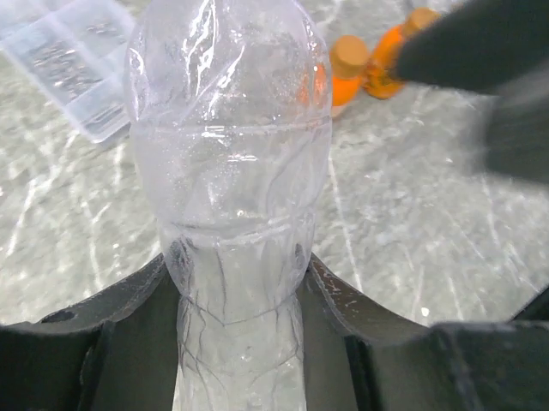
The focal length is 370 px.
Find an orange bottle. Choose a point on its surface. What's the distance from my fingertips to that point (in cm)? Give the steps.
Where the fingertips would meet: at (244, 251), depth: about 14.9 cm
Orange bottle: at (350, 53), depth: about 38.6 cm
Ahead = object depth - fingertip depth = 38.6 - 14.9 = 23.7 cm
Right of the fingertips: about 10.1 cm
Down from the fingertips: about -17.9 cm
Total distance = sqrt(ahead^2 + right^2 + down^2) = sqrt(23.7^2 + 10.1^2 + (-17.9)^2) = 31.4 cm
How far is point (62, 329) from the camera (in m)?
0.06
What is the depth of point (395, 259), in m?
0.46
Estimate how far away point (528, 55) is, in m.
0.13
